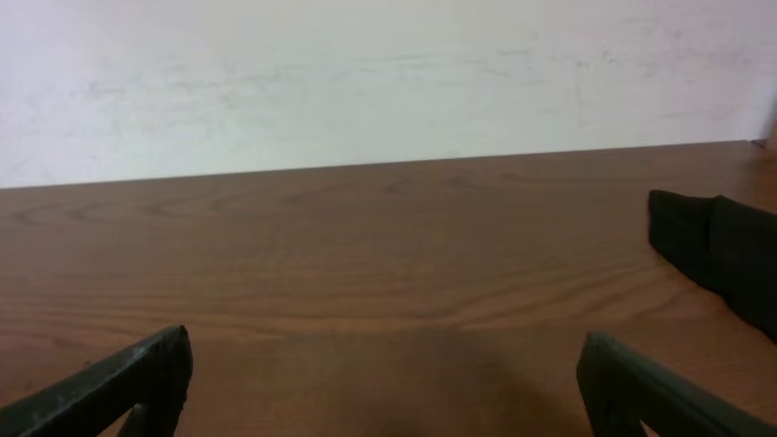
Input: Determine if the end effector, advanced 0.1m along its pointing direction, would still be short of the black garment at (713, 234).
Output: Yep.
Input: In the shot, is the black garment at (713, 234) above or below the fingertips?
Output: Above.
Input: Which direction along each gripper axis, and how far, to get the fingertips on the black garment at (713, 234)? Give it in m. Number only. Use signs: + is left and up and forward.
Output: [-0.320, -0.104, 0.271]
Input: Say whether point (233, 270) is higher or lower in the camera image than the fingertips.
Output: Higher.
